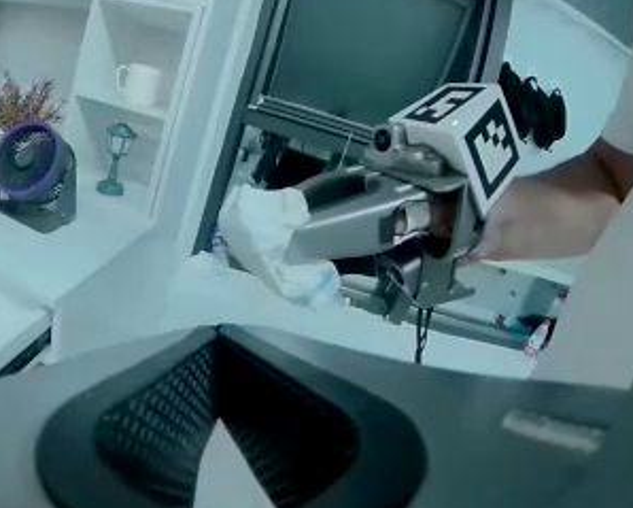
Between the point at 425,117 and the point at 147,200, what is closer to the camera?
the point at 425,117

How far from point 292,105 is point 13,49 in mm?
1144

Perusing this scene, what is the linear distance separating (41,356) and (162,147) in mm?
489

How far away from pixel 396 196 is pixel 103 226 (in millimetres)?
600

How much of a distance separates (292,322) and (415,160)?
1.143 meters

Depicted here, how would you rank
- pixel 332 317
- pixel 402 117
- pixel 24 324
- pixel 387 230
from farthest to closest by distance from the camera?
pixel 332 317 → pixel 24 324 → pixel 402 117 → pixel 387 230

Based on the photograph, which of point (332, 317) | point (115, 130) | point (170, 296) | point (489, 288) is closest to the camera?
point (115, 130)

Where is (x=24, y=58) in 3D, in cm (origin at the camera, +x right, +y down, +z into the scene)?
(-102.1, -68.2, 67.9)

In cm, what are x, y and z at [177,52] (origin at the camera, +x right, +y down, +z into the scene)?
(-37.6, -58.4, 74.2)

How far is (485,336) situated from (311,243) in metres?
1.854

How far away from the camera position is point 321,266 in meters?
0.210

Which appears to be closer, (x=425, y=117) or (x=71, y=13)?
(x=425, y=117)

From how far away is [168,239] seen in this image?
0.850 meters

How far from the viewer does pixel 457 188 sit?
0.694ft

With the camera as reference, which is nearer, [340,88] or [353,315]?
[340,88]

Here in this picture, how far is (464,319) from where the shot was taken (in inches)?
68.63

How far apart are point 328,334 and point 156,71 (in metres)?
1.123

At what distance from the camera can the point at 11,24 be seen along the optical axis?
0.607 m

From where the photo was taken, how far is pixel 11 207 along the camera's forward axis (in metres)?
0.425

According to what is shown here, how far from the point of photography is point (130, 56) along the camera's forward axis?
696 millimetres

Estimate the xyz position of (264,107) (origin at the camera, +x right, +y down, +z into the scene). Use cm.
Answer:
(-18.1, -56.9, 116.1)

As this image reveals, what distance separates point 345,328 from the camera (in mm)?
1405

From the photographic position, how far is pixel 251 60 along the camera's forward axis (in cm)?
105.9
